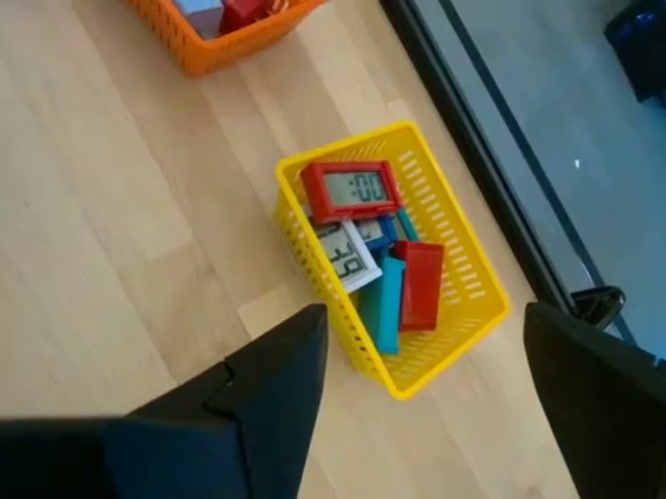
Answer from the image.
Query: is it lined up with the red digital clock within 2 cm or not
(Y/N)
Result: N
Query: Could you tell me how far to the left or right the orange bin at pixel (x=201, y=54) is from the fingers? Report lengths in centimeters. Answer in a sentence.
Result: Lining my fingers up with the orange bin at pixel (x=201, y=54) takes a sideways move of 12.0 cm left.
Query: Along the line the hand is pointing, how far ahead of the fingertips does the orange bin at pixel (x=201, y=54) lie? Report lengths in centimeters. Answer in a sentence.
Result: Depth-wise, along the approach, the orange bin at pixel (x=201, y=54) lies in front of the fingers by 18.8 cm.
Query: In the gripper's frame, what's the up/down move from the current aim to the orange bin at pixel (x=201, y=54)? Report lengths in centimeters. Answer in a sentence.
Result: In the end effector frame, the vertical misalignment between the approach axis and the orange bin at pixel (x=201, y=54) is 6.9 cm up.
Query: Operator question: is the blue block at pixel (x=380, y=293) on the right of the gripper? (Y/N)
Result: N
Query: How far does the TCP still need to travel forward to reach the level of the blue block at pixel (x=380, y=293)? Report lengths in centimeters. Answer in a sentence.
Result: In the gripper's forward direction, the gap from the tips to the blue block at pixel (x=380, y=293) measures 16.7 cm.
Query: Tool tip moves 7.8 cm along its heading. Still short of the yellow bin at pixel (x=476, y=305) afterwards? (Y/N)
Result: Y
